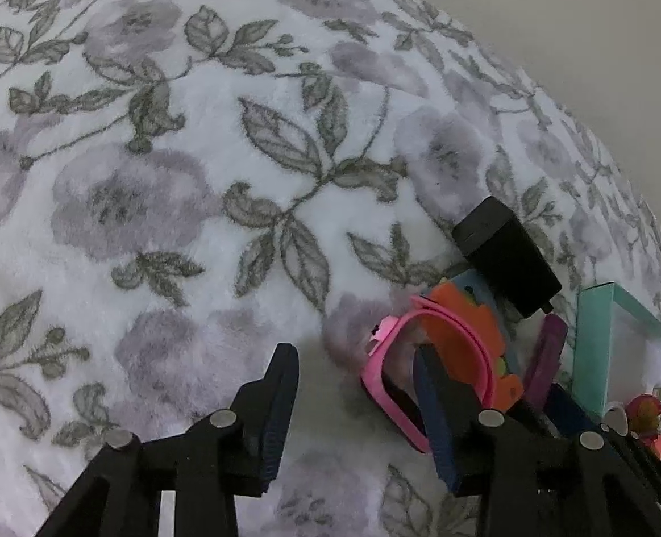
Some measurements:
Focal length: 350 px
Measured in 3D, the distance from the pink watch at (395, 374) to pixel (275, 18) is 22 cm.
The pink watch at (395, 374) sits 14 cm from the camera.
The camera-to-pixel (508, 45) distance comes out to 27 cm.
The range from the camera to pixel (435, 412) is 9 cm.
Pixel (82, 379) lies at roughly 10 cm from the camera.
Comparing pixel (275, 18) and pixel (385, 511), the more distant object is pixel (275, 18).
